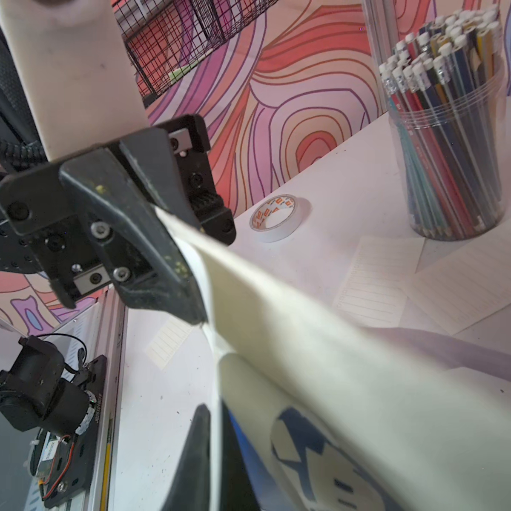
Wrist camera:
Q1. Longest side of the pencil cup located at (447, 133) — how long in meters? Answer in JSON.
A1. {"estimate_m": 0.173}

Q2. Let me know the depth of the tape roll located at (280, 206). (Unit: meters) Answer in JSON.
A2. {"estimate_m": 0.525}

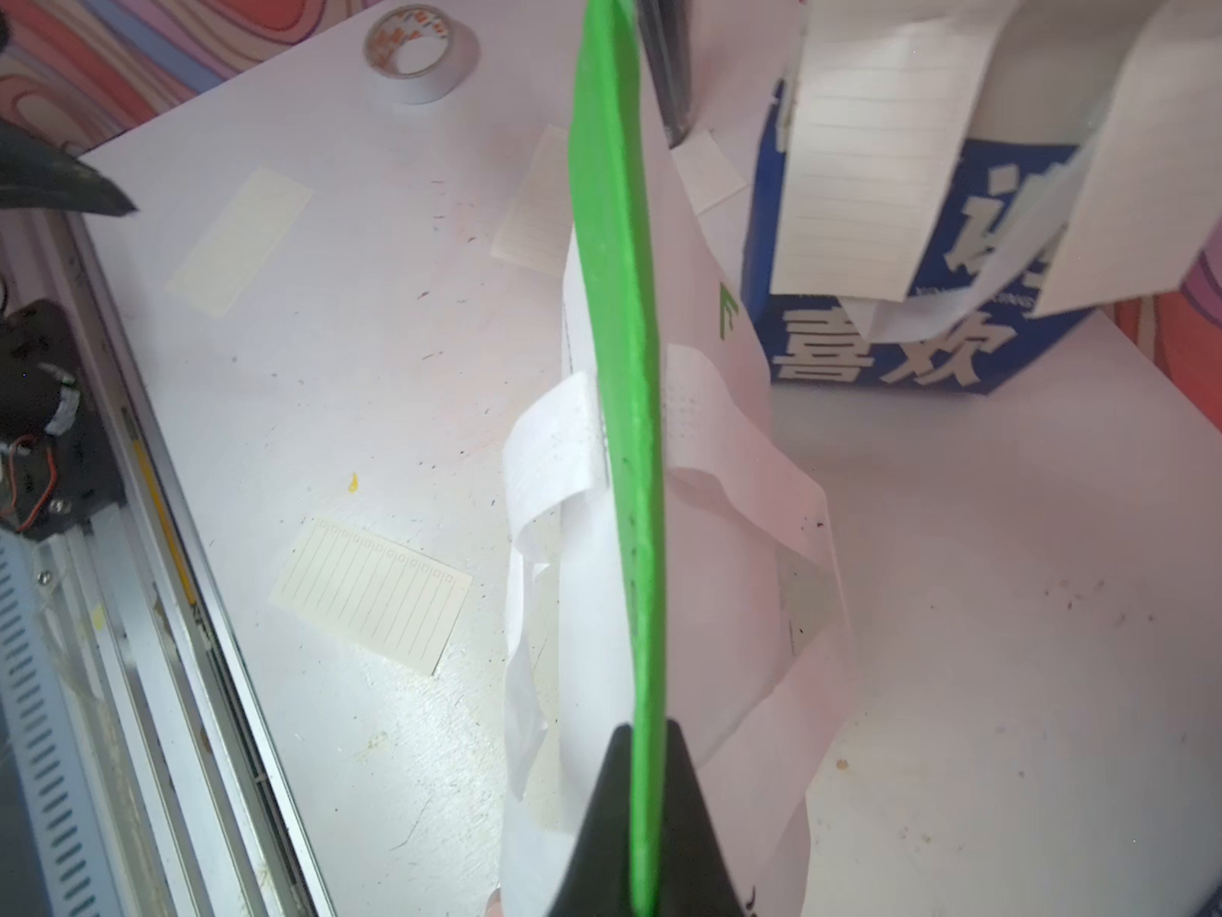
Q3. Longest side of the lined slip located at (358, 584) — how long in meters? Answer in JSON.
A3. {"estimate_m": 0.137}

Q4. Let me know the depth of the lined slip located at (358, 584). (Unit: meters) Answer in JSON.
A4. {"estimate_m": 0.384}

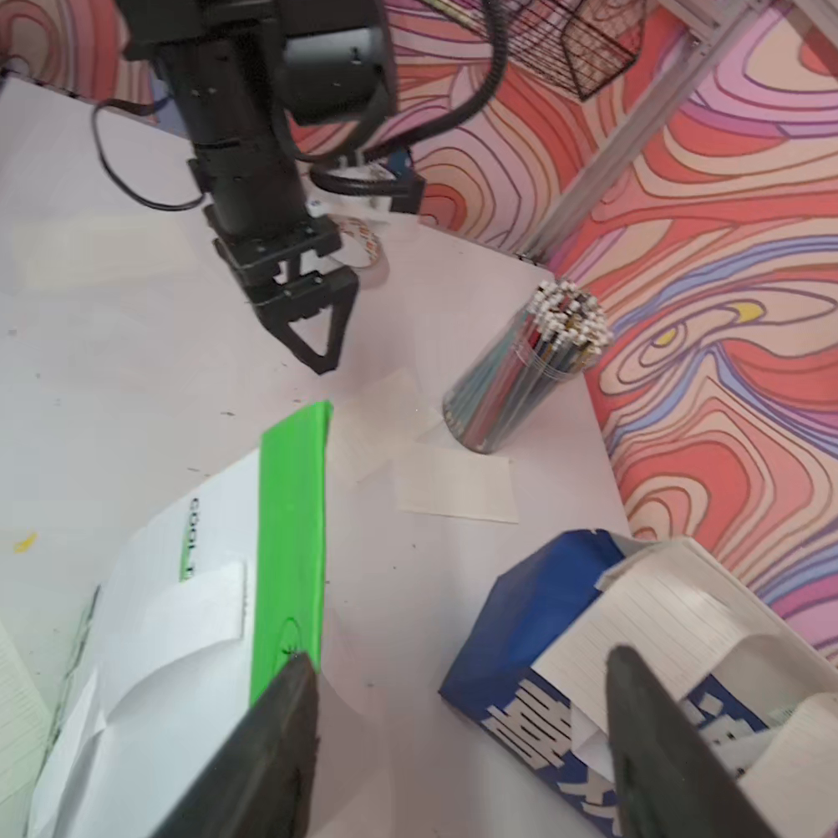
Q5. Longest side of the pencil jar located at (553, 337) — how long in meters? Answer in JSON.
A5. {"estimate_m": 0.203}

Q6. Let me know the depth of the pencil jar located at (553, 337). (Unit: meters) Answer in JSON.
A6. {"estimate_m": 0.497}

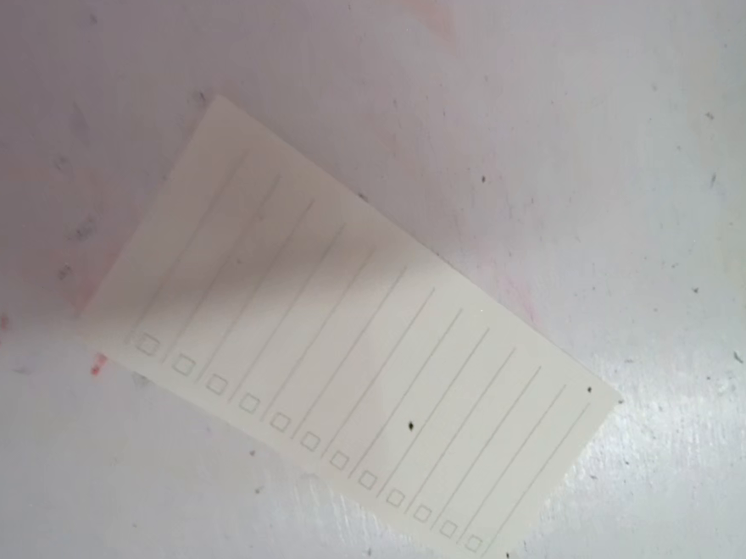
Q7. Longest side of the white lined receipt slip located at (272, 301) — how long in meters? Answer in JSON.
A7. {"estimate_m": 0.137}

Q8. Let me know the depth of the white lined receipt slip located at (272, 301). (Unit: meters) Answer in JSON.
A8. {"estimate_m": 0.155}

